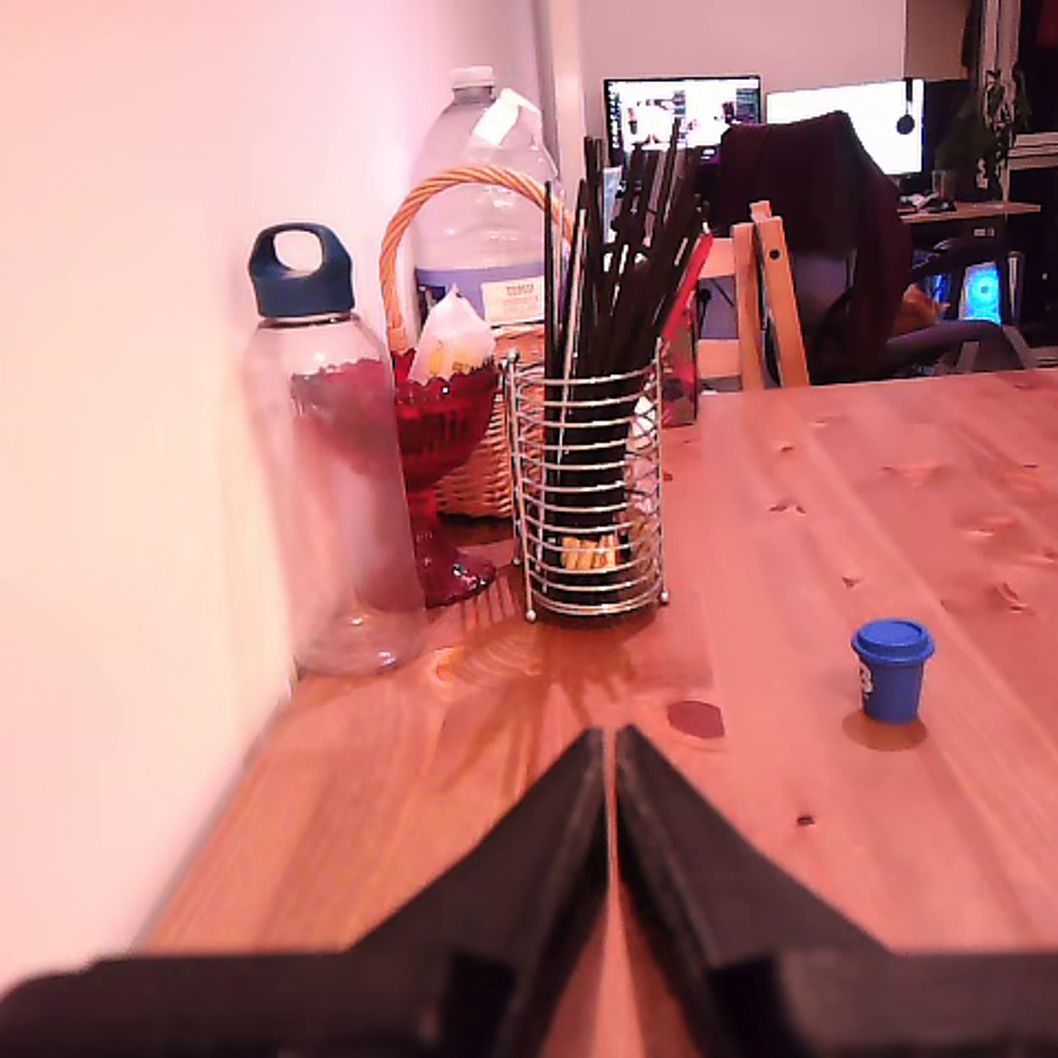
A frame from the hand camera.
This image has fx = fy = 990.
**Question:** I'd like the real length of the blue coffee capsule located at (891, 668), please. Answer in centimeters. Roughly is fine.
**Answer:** Somewhere around 5 cm.

